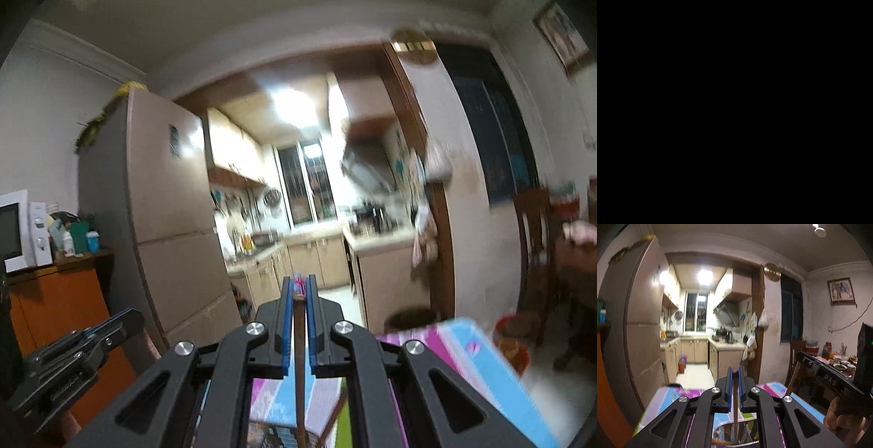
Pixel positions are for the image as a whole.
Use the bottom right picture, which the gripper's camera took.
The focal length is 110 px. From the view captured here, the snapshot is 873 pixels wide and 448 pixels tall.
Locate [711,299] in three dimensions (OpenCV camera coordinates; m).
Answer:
(-0.766, -1.410, 3.291)

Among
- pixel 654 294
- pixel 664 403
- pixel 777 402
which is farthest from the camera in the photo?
pixel 654 294

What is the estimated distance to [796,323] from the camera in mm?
1888

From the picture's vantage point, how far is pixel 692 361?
2.867m

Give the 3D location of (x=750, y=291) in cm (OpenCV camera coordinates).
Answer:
(27.2, -83.7, 163.7)

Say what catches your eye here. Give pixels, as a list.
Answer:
- pale stick (793,377)
- shiny metal utensil holder (745,436)
- grey fridge (641,327)
- brown wooden chopstick (735,396)

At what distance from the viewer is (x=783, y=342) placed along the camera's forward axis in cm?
171.0

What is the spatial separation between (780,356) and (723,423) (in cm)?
166.8

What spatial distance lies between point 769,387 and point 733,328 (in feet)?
6.686

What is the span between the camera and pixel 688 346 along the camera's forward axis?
2762 mm

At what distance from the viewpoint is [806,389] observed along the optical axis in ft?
5.127

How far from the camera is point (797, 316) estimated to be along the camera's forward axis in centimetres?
188.3

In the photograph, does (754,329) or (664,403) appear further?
(754,329)

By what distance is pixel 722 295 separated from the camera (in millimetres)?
2057

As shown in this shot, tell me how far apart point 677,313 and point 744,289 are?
233.0 cm

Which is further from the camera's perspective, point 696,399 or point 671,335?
point 671,335

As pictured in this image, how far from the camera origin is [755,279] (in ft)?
4.898

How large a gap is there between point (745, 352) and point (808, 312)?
1702 millimetres
